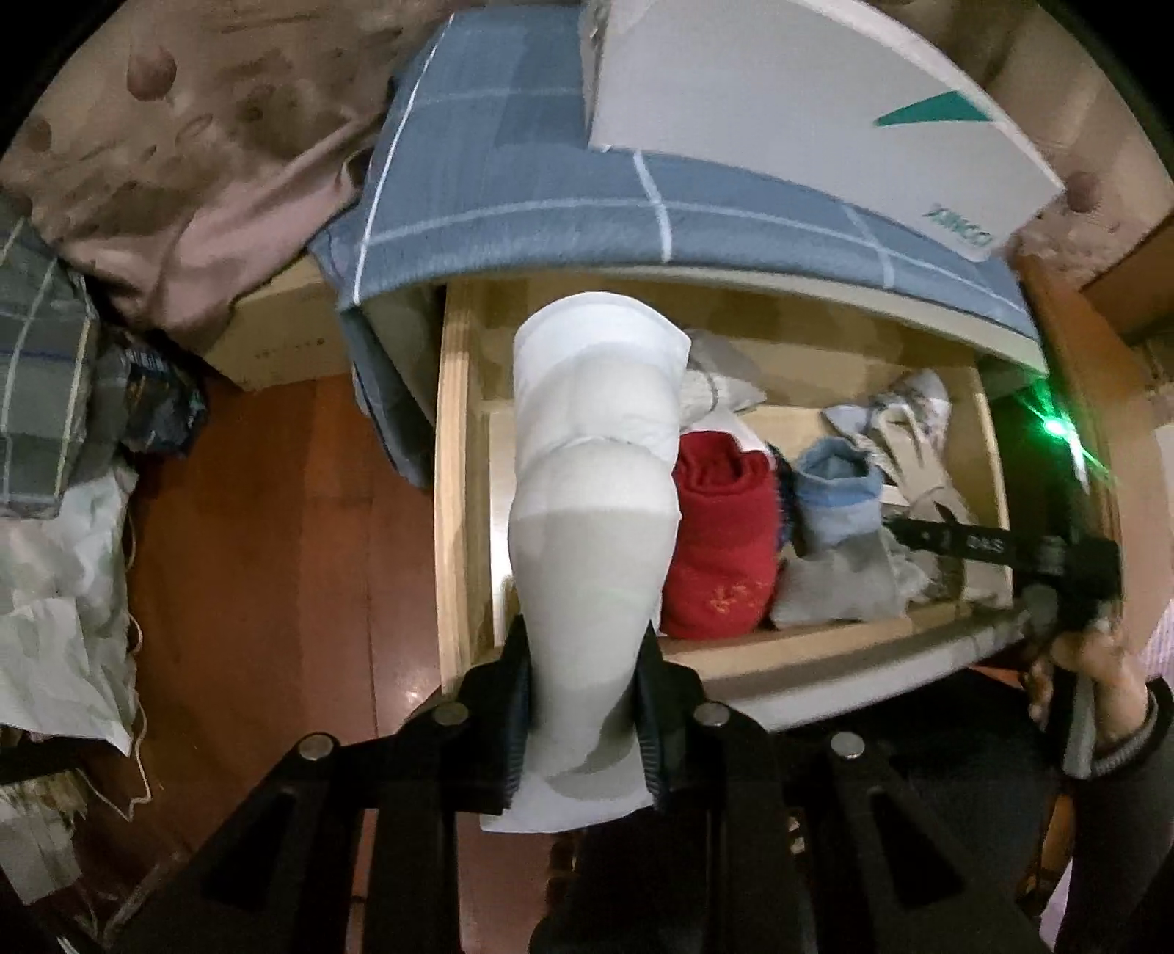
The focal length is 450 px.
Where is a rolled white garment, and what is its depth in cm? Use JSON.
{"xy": [595, 470], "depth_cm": 10.7}
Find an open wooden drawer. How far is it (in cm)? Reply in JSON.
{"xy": [456, 500], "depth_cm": 20.9}
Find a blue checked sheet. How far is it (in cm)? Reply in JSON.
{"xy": [551, 191], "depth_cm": 16.0}
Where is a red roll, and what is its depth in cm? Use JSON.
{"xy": [723, 536], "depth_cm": 19.3}
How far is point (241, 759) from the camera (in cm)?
49.4
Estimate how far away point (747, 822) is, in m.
0.052
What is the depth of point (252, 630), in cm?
53.8
